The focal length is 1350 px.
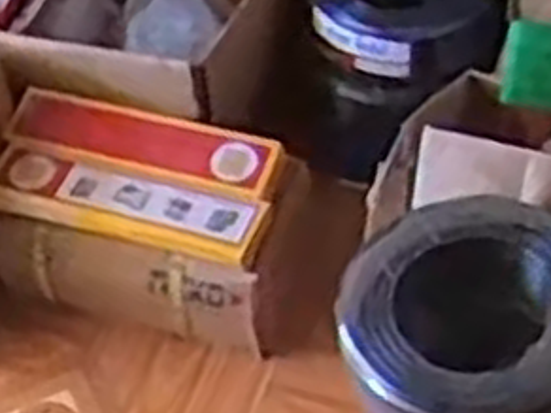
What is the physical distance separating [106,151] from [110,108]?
0.053m

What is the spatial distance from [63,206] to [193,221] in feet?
0.451

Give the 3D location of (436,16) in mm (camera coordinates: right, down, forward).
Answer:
(180, -212, 1511)

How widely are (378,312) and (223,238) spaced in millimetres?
294

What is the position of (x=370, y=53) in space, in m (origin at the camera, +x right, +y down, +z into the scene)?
(0.106, -0.170, 1.514)

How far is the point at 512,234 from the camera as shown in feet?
3.776

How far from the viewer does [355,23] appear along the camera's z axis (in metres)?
1.519

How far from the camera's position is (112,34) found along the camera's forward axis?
1.631 meters

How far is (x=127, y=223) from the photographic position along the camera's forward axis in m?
1.391

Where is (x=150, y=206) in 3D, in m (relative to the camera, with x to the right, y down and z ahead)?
(-0.131, 0.000, 1.410)

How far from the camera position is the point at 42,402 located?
1.436m

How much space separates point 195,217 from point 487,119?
0.321 metres

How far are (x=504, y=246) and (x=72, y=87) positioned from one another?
579 millimetres

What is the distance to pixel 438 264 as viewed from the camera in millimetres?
1163

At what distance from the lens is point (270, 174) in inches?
57.10

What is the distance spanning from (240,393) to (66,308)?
0.232 metres

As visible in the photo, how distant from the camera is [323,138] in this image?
1.580 meters

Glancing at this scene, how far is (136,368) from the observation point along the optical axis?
4.836ft
